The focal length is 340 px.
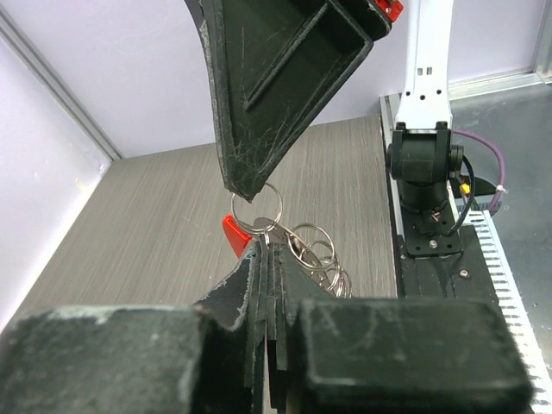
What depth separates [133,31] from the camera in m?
0.68

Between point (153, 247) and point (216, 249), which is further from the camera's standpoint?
point (153, 247)

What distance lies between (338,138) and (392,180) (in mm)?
172

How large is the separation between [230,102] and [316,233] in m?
0.43

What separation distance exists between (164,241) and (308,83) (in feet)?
1.87

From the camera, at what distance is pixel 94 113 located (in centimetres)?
84.6

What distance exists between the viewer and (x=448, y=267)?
1.445 ft

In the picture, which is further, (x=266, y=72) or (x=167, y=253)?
(x=167, y=253)

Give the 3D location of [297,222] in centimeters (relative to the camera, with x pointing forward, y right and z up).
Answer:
(57.7, 3.5, -2.4)

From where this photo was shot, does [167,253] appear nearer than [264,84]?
No

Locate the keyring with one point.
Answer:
(234, 235)

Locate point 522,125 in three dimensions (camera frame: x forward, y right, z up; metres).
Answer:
(0.562, 0.413, 0.140)

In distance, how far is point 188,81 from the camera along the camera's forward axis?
29.41 inches

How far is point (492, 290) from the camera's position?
40.6 cm

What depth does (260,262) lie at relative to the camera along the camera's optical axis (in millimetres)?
120

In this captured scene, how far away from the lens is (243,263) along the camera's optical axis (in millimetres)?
113

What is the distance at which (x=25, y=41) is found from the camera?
720mm

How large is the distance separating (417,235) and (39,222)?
30.04 inches
